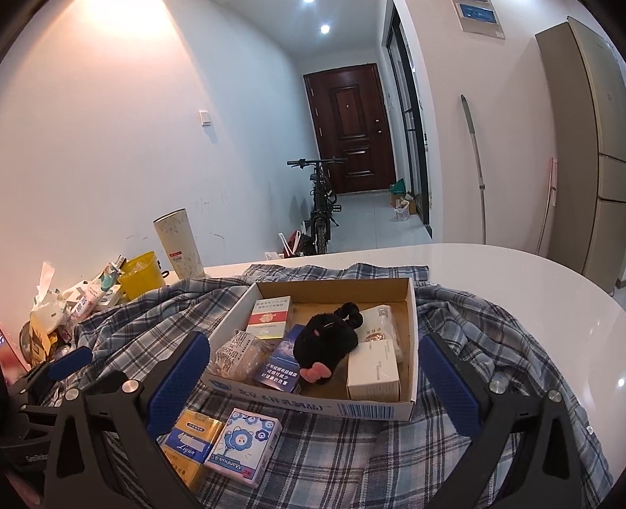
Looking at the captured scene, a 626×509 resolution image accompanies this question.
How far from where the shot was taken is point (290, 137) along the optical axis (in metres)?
2.607

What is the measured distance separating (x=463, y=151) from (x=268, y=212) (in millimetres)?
1490

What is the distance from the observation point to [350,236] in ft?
8.333

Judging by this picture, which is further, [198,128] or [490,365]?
[198,128]

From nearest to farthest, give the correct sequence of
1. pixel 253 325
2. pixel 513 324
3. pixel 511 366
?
1. pixel 511 366
2. pixel 513 324
3. pixel 253 325

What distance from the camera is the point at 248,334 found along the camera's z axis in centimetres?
25.4

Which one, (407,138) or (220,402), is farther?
(407,138)

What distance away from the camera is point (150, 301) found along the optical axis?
0.384 meters

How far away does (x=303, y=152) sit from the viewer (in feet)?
9.966

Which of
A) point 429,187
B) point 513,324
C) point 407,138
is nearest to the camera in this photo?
point 513,324

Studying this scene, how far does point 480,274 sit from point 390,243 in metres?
1.903

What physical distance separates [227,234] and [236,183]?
36.6cm

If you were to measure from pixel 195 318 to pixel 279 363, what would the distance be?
21.5 centimetres

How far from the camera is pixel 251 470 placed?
0.456ft

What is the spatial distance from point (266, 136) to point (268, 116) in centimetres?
25.8

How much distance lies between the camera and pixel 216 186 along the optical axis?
1.298 meters

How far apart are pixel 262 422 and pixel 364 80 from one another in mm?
4291

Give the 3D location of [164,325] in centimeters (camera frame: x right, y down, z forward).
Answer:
(-25.7, 12.0, 36.0)

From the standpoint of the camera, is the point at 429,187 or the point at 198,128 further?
the point at 429,187

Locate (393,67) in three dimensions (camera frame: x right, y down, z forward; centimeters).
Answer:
(96.4, -226.8, 223.6)

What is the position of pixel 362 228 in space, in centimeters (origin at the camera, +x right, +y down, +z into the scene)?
(54.1, -29.1, 267.6)

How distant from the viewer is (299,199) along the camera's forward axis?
2763mm

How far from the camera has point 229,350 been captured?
0.238m
